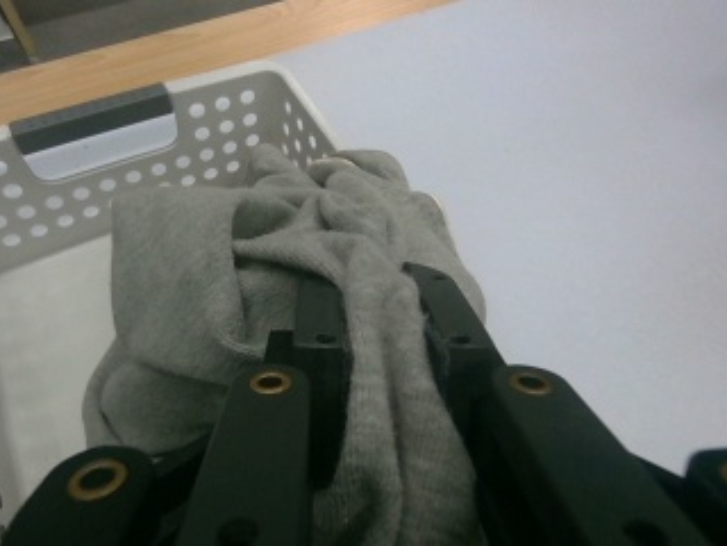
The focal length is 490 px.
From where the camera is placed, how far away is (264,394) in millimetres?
69

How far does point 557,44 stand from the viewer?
17.98 inches

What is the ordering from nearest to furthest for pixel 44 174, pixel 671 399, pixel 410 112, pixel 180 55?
pixel 44 174, pixel 671 399, pixel 410 112, pixel 180 55

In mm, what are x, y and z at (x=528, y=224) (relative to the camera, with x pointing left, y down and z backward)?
(-112, -34, -346)

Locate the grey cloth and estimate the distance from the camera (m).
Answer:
(305, 262), 0.108 m

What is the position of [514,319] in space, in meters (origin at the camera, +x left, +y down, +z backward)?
(-0.091, 0.028, -0.307)

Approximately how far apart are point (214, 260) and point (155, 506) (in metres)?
0.058

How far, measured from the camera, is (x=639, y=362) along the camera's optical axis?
0.994 feet

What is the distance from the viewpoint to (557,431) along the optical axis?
64mm

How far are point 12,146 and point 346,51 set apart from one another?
0.916 feet

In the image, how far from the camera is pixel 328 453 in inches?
3.06

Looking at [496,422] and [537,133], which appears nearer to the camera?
[496,422]

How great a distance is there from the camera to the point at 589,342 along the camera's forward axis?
0.306 m

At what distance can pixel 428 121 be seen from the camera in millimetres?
387

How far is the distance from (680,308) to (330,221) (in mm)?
295

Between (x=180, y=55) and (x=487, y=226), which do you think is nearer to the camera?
(x=487, y=226)

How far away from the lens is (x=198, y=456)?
6.9cm

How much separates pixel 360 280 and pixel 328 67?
0.356 meters
